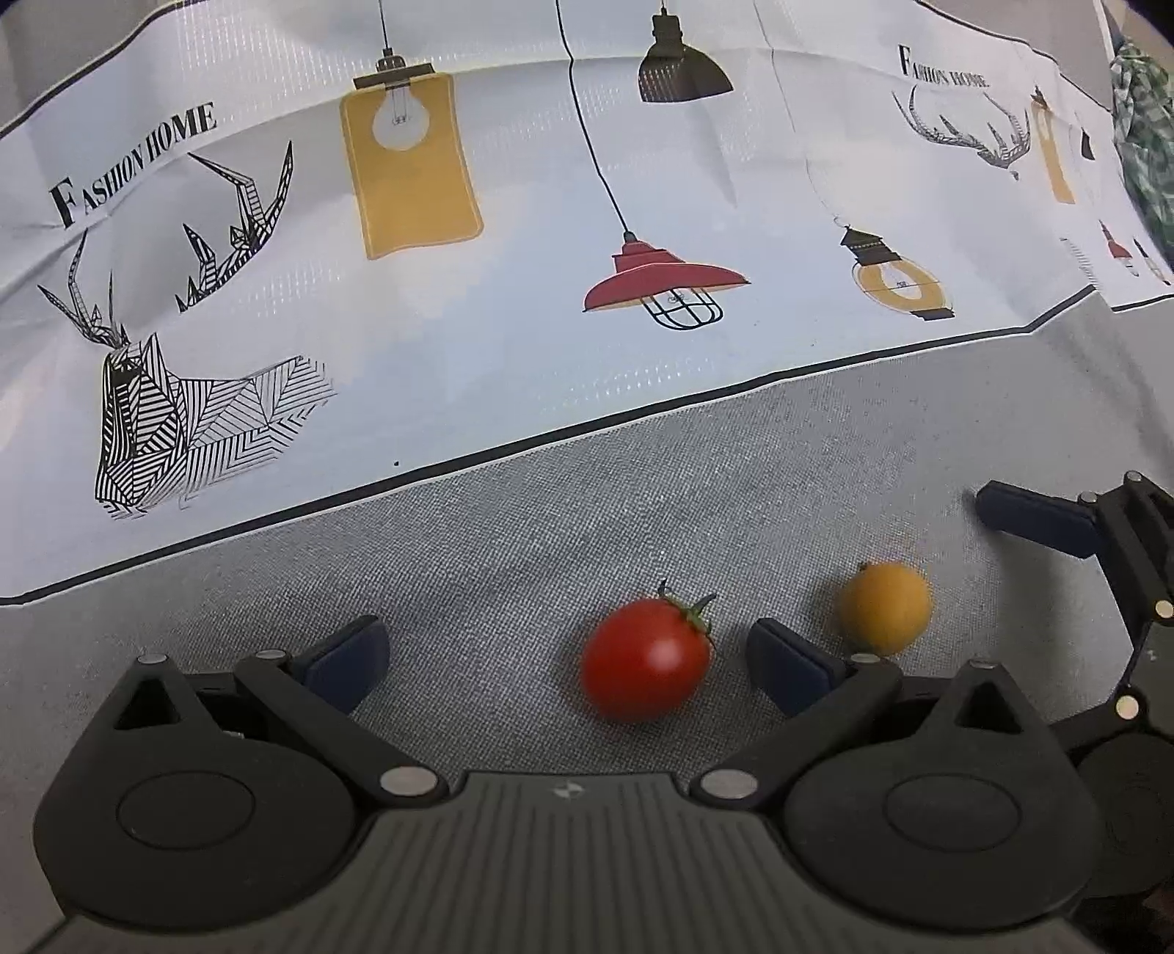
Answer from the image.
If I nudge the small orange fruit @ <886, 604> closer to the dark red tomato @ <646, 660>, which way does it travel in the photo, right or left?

Left

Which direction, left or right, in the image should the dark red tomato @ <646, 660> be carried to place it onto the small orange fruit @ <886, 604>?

Right

